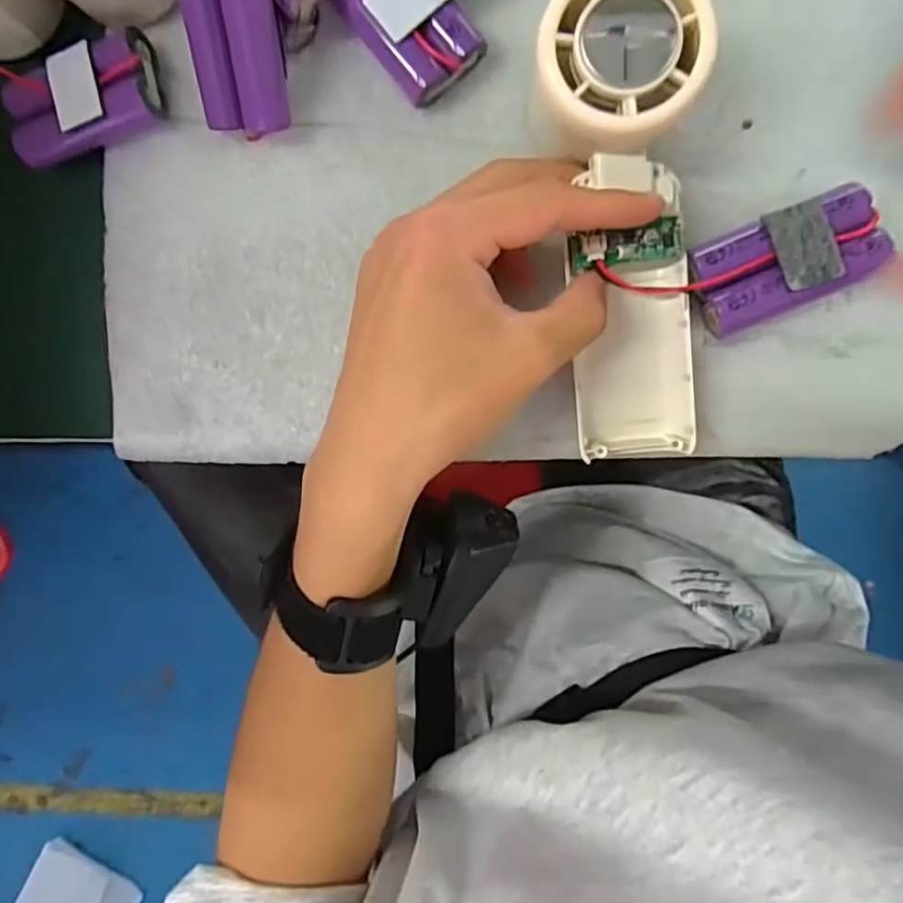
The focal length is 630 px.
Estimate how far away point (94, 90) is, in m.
0.245
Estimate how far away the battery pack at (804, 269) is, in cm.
23.6
